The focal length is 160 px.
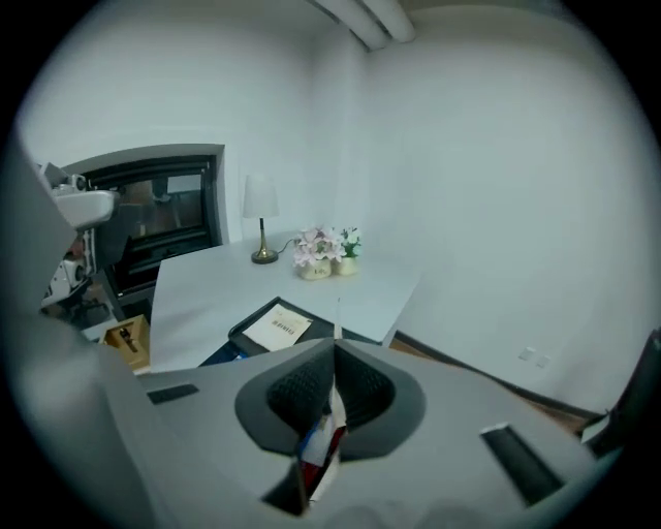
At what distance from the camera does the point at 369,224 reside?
110.1 cm

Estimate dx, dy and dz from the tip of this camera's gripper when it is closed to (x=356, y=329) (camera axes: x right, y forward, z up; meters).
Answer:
(0.064, 0.254, -0.114)

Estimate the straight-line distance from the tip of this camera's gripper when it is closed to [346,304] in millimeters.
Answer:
351

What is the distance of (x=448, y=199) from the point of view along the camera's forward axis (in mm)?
713

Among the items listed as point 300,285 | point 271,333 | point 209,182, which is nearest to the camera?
point 271,333

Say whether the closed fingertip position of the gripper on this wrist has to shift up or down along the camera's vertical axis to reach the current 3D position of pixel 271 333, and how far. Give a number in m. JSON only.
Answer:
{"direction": "down", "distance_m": 0.071}

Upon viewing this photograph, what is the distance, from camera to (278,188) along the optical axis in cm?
100.7

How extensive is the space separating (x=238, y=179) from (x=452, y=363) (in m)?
1.918

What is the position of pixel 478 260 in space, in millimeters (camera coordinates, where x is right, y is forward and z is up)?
(803, 675, 1)

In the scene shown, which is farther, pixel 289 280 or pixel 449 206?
pixel 449 206

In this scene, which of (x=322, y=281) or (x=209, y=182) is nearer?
(x=322, y=281)

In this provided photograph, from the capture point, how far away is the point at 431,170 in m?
0.728

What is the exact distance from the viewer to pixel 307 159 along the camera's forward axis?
1037 mm

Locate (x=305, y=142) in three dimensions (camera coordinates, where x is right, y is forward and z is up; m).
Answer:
(-0.216, 1.004, 0.906)

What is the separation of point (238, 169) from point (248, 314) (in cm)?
86.3

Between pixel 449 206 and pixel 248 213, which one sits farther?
pixel 449 206

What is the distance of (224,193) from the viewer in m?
0.773

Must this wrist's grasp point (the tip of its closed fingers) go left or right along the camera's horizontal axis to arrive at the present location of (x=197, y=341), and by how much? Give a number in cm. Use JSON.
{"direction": "left", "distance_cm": 29.6}

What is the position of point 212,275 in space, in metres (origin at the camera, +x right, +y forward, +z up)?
(-0.476, 0.518, -0.056)

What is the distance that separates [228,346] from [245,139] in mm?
1084

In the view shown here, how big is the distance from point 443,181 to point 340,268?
75.8 cm

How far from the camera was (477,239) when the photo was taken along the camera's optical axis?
2.153 ft

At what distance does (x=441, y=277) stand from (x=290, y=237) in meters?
1.022

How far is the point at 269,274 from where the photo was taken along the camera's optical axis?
0.572 metres

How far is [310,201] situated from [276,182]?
0.938 feet

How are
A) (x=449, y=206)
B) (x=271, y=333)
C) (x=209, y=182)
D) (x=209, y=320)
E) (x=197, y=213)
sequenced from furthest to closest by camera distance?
(x=197, y=213), (x=209, y=182), (x=449, y=206), (x=209, y=320), (x=271, y=333)

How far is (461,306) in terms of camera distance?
0.791m
